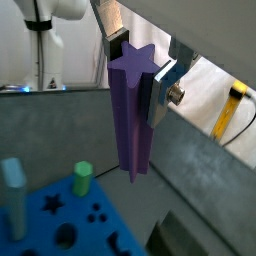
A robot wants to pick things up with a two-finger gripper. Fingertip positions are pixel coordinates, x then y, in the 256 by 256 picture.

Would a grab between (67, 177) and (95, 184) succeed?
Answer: Yes

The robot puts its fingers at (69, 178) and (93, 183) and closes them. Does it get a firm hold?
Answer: Yes

